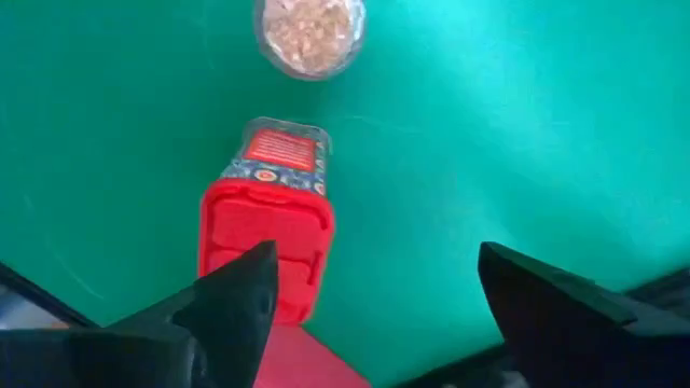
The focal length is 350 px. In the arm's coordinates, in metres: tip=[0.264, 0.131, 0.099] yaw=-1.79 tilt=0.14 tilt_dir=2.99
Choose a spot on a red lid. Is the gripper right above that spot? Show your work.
Red lid: pixel (254, 211)
Where the gripper would land: (367, 140)
Offset right in the picture ≈ -0.045 m
Offset up in the picture ≈ 0.003 m
Picture right, in the arm's axes = (cos(yaw), sin(yaw)) = (cos(-1.79), sin(-1.79)) = (-0.217, -0.976)
Picture up, in the arm's axes = (-sin(yaw), cos(yaw)) = (0.976, -0.217)
Move = offset right * picture right + offset up * picture up = -0.045 * (-0.217, -0.976) + 0.003 * (0.976, -0.217) = (0.013, 0.043) m
Target = tip + move = (0.264, 0.131) + (0.013, 0.043) = (0.277, 0.174) m
Length of the move = sqrt(0.013^2 + 0.043^2) = 0.045 m
Lined up (within 0.02 m)? 0.045 >= 0.02, so no
